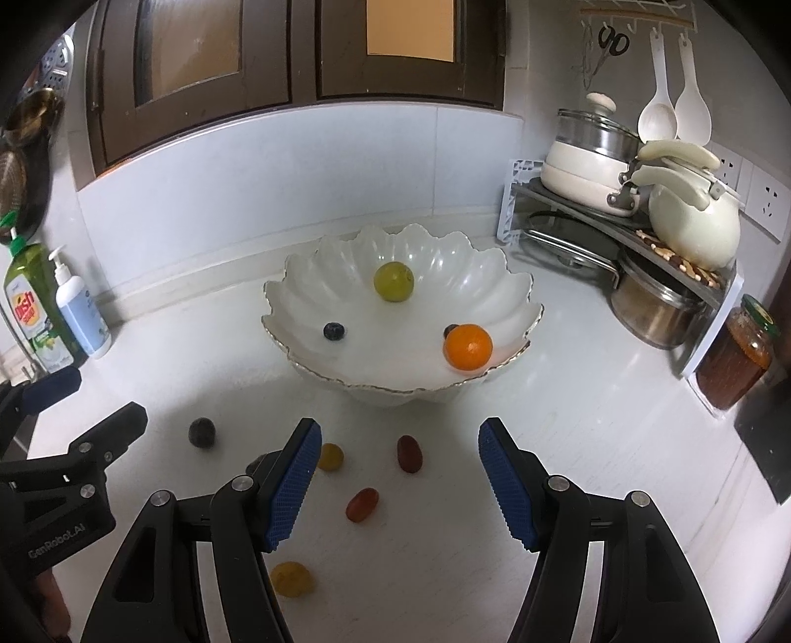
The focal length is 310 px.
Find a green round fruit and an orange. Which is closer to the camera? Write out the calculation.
Green round fruit: pixel (394, 280), depth ≈ 34.8 cm
Orange: pixel (468, 344), depth ≈ 26.9 cm
Depths: 26.9 < 34.8
Answer: orange
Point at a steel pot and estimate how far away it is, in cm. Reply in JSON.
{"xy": [592, 153], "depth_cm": 30.4}
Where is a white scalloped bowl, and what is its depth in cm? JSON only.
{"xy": [388, 360], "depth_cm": 30.3}
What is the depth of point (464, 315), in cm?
35.2
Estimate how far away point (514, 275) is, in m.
0.329
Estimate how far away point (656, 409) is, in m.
0.251
